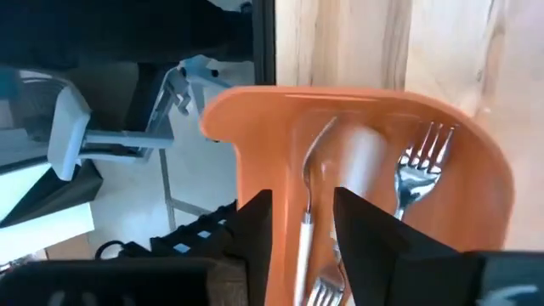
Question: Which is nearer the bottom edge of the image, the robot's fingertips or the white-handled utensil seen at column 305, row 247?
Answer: the white-handled utensil seen at column 305, row 247

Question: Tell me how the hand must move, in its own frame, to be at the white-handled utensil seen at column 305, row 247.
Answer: 0.5 in to the right, 3.5 in down, 3.2 in forward

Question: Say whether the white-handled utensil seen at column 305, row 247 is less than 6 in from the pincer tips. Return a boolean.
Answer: true

